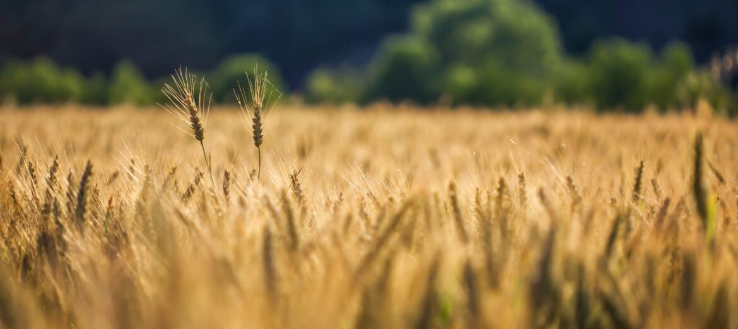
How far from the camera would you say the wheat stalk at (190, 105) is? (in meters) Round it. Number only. 1.07
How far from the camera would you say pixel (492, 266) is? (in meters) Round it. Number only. 0.74
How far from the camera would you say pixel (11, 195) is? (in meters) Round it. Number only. 1.13
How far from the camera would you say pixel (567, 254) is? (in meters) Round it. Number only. 0.73
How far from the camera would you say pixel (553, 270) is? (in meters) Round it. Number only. 0.70
